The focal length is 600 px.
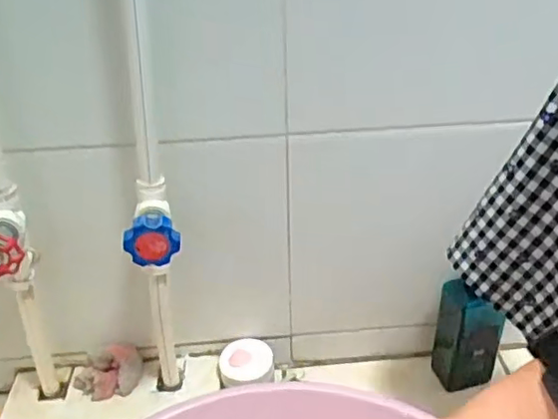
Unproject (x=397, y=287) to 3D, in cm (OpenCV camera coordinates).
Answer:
(15.6, 10.3, 78.7)

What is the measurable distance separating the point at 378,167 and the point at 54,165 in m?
0.36

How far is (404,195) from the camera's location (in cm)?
69.8

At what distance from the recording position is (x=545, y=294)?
0.54 m

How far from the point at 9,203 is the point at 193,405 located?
273 millimetres

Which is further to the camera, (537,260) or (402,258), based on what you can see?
(402,258)

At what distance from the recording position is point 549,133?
1.657 ft

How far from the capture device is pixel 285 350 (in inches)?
32.99

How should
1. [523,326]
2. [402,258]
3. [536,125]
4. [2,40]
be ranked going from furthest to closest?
[402,258], [2,40], [523,326], [536,125]

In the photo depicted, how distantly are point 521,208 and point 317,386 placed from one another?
0.852 ft

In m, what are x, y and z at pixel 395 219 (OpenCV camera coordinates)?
(0.140, 0.013, 0.720)

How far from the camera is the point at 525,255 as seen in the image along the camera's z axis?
0.55 metres

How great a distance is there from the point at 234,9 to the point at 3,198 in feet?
0.98

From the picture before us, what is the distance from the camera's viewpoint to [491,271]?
568 mm

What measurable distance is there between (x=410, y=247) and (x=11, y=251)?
1.492 ft

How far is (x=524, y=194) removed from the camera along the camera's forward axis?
1.734 ft

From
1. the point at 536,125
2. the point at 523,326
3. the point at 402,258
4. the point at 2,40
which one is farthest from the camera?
the point at 402,258

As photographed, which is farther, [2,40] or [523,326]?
[2,40]

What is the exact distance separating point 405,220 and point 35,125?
428mm

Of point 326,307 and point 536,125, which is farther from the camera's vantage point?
point 326,307

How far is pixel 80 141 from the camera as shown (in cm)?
65.2

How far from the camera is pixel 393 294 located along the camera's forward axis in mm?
796

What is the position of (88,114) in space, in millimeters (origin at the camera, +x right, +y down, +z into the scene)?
(-213, -106, 671)
